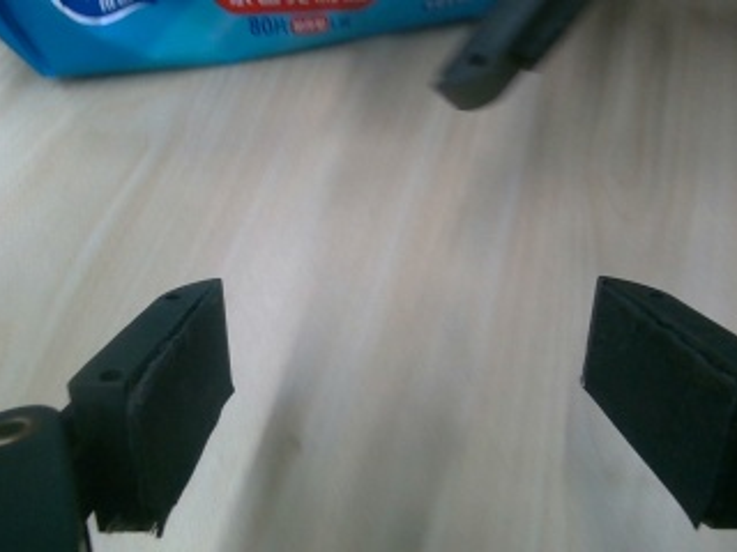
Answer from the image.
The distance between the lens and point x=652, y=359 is 7 cm.
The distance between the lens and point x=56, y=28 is 16 cm.
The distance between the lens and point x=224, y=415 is 13 cm.
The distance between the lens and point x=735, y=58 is 20 cm.
